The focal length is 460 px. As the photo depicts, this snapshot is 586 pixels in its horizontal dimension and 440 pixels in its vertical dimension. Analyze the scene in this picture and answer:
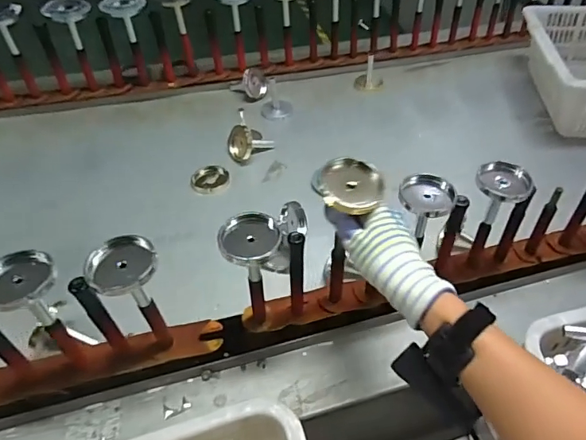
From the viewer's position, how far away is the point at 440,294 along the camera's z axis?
0.385m

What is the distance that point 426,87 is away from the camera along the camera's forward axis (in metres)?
0.995

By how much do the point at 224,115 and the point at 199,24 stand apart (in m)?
0.189

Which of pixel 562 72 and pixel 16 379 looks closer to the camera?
pixel 16 379

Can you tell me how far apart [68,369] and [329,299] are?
313 mm

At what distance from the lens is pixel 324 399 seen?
0.541 meters

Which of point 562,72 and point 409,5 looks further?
point 409,5

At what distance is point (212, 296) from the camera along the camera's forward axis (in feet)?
2.102

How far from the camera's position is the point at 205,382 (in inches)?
22.26

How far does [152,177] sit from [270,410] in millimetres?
530

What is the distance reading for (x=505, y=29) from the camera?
1.046 m

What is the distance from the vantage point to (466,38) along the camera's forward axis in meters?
1.049

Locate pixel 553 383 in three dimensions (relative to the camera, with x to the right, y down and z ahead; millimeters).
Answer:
(196, 122, 326)

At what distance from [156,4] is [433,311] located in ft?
2.645

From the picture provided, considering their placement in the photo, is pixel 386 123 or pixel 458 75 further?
pixel 458 75

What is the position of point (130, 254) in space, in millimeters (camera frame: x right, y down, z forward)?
(-158, 34, 474)

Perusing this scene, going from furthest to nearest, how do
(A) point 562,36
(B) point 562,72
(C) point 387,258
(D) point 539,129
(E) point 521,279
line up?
(A) point 562,36 → (D) point 539,129 → (B) point 562,72 → (E) point 521,279 → (C) point 387,258

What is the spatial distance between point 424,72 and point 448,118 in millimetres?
179

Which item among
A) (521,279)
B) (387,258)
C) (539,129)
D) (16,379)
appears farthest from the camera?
(539,129)

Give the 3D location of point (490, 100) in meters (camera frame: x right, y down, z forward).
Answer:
(0.425, -0.256, 0.942)

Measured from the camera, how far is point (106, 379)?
1.894 feet

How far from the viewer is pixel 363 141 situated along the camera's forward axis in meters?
0.877

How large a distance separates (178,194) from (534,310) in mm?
579
